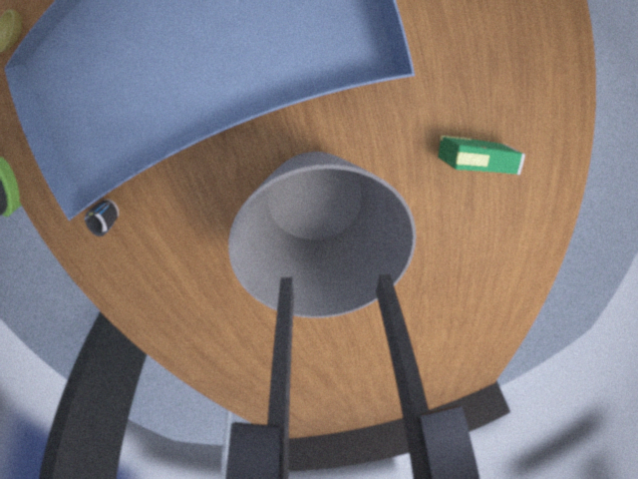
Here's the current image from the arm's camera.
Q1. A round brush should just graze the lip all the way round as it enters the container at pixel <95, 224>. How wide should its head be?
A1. 22 millimetres

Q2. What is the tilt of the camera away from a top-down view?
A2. 35 deg

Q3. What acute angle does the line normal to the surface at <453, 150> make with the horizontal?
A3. 1 deg

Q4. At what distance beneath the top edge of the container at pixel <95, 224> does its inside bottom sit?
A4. 27 millimetres

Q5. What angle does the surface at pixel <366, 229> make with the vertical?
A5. 11 deg

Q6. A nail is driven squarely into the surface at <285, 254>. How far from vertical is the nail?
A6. 79 deg

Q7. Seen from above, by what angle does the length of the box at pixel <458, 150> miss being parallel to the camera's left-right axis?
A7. 1 deg

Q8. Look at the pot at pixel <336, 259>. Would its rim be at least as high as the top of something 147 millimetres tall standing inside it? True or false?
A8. False

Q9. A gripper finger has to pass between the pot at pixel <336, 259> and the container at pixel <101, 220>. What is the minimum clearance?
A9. 161 millimetres

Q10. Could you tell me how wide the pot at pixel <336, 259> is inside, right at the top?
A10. 120 millimetres

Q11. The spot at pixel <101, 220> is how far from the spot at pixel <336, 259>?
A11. 242 millimetres

